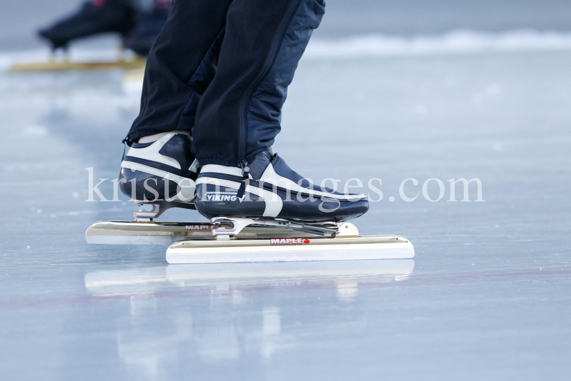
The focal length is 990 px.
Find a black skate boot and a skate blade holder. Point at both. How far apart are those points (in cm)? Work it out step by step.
Black skate boot: at (272, 193), depth ≈ 158.4 cm
Skate blade holder: at (282, 225), depth ≈ 162.2 cm
Difference across the image ≈ 5.5 cm
Depth difference = 162.2 - 158.4 = 3.8 cm
Total distance = √(difference across the image² + depth difference²) = √(5.5² + 3.8²) = 6.7 cm
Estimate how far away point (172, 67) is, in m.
1.65
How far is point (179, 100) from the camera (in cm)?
164.7
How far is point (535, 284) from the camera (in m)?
1.42
